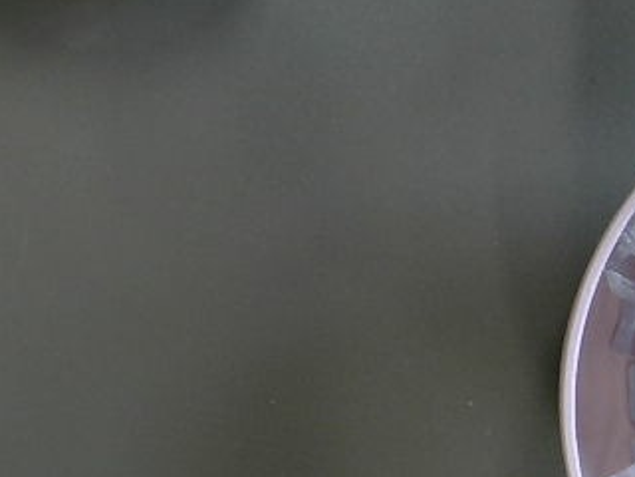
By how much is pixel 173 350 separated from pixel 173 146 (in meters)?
0.08

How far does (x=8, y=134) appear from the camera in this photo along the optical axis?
0.36 m

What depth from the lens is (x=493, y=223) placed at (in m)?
0.35

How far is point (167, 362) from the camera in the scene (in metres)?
0.35

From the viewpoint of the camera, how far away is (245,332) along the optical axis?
355 mm

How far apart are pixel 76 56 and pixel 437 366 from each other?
188 mm

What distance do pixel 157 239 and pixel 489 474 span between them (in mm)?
156

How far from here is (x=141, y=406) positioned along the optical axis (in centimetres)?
35.4

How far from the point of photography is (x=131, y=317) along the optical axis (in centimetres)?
35.7

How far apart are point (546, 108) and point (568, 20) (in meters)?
0.04

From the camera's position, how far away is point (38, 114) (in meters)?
0.36

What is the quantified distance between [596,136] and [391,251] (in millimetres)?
88

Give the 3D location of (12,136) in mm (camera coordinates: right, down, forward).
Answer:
(-122, -41, 365)

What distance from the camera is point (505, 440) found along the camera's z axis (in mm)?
346

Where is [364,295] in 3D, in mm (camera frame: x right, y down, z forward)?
(18, 22, 354)

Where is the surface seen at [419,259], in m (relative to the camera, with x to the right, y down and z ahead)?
(0.039, 0.008, 0.354)

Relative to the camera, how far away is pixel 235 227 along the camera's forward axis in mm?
358

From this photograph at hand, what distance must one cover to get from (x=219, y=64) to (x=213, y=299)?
9.2 centimetres
